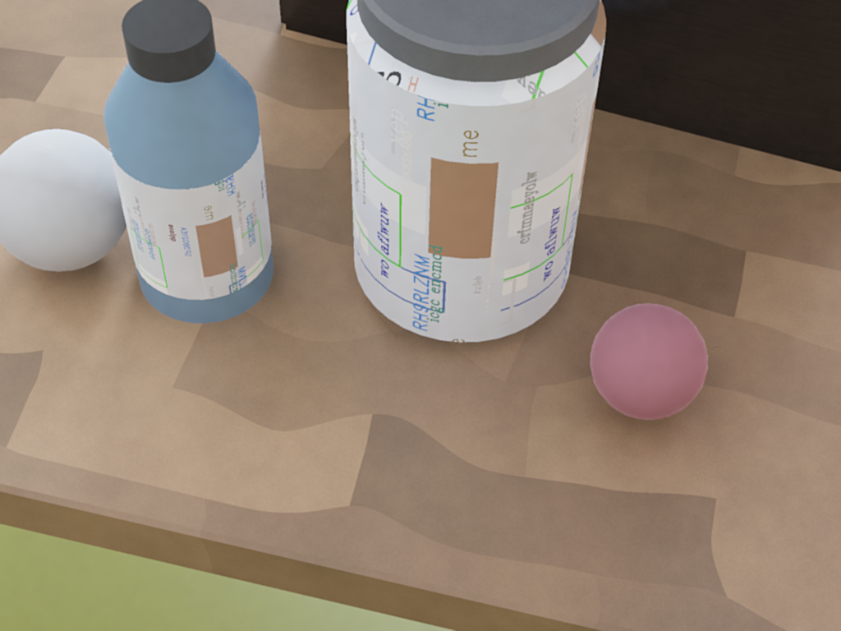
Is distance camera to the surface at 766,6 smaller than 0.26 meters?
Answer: No.
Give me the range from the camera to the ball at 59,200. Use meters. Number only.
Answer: 0.533
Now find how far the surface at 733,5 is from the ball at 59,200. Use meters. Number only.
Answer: 0.276
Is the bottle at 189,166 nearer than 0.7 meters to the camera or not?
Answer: Yes.
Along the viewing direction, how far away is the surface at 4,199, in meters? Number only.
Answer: 0.536
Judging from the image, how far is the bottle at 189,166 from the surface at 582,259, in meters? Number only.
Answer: 0.175
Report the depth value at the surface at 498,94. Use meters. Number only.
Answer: 0.450
